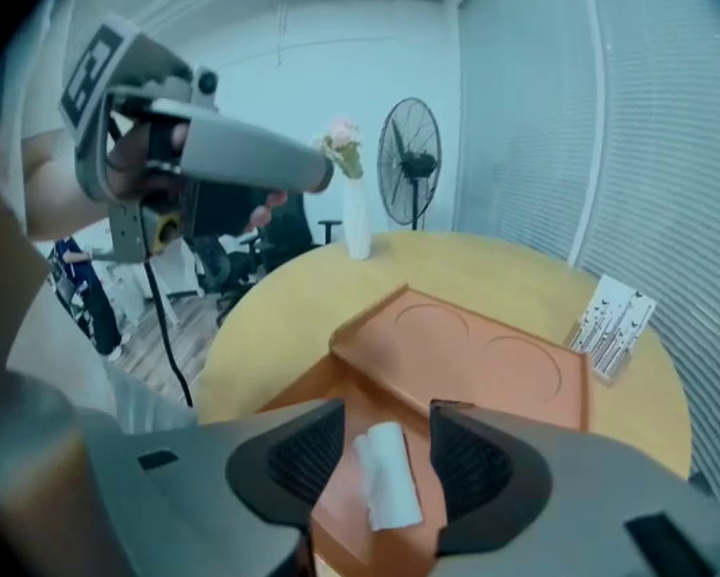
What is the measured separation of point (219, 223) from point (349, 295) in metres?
0.309

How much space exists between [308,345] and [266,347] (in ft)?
0.226

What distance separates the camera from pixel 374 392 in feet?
0.704

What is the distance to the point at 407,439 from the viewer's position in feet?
0.538

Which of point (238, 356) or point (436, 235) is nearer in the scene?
point (238, 356)

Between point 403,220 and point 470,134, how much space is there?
77.1 centimetres

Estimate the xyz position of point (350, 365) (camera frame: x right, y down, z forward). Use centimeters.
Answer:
(-1.0, 7.2, 18.4)

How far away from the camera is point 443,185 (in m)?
1.433

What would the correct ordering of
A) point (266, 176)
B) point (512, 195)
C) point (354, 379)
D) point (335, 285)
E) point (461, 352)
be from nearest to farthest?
point (266, 176) < point (461, 352) < point (354, 379) < point (335, 285) < point (512, 195)

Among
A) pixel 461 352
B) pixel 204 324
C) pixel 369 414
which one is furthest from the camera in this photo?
pixel 204 324

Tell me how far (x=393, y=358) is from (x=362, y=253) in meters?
0.437

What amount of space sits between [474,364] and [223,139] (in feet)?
0.756

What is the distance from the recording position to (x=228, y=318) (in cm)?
38.0

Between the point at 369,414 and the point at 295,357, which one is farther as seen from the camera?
the point at 295,357

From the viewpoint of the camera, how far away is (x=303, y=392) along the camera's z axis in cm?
18.8

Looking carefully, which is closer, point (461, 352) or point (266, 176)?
point (266, 176)

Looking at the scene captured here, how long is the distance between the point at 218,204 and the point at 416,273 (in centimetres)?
44.0

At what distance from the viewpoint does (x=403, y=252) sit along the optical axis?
0.622 m

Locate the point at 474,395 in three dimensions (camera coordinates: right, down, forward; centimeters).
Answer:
(8.9, 8.4, 13.2)

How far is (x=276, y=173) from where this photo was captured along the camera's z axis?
0.096 m

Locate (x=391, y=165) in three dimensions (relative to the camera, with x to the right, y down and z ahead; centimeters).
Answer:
(21.0, -90.7, 136.9)

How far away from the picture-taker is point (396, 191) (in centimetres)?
138.9

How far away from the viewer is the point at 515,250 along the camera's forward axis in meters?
0.604
